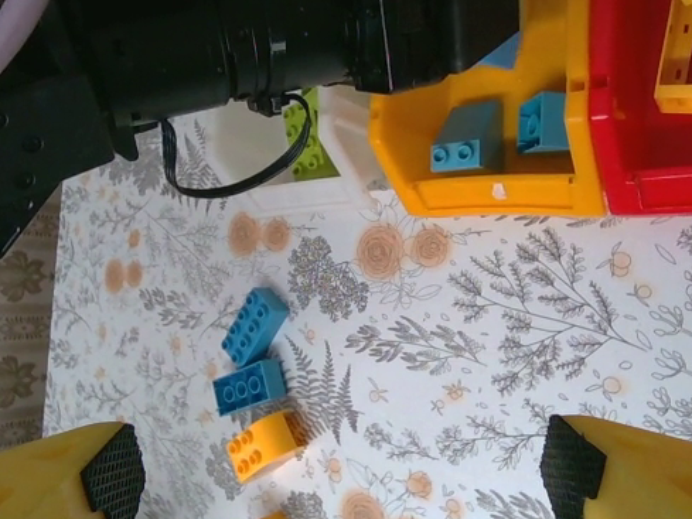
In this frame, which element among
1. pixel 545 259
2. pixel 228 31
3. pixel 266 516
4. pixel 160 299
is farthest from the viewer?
pixel 160 299

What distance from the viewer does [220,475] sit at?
0.501 m

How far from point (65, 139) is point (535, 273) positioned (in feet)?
0.876

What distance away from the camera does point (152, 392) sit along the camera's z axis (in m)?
0.568

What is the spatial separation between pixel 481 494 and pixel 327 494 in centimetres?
12.7

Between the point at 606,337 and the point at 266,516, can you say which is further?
the point at 266,516

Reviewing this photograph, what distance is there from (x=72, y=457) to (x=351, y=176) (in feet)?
0.981

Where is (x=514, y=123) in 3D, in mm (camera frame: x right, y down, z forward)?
(105, -85, 343)

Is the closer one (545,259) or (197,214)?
(545,259)

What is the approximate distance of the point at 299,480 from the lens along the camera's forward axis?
1.456 ft

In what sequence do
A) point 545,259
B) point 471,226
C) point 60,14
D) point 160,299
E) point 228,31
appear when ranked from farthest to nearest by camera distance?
point 160,299, point 471,226, point 545,259, point 228,31, point 60,14

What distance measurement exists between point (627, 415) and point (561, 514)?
0.249 metres

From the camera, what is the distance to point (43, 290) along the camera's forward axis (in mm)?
762

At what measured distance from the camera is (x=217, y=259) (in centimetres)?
51.6

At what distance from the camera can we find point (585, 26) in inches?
9.87

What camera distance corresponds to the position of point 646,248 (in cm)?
30.3

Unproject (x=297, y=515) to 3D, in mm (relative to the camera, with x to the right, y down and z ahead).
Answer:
(-38, 202, 443)

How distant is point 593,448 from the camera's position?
0.261 feet

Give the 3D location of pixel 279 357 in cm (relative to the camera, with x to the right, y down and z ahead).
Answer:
(-5.5, 8.1, 46.2)

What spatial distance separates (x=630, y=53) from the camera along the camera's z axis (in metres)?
0.262

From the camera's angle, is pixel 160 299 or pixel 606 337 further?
pixel 160 299

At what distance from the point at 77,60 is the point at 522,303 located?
0.899ft

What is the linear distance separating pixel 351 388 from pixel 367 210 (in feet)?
0.439
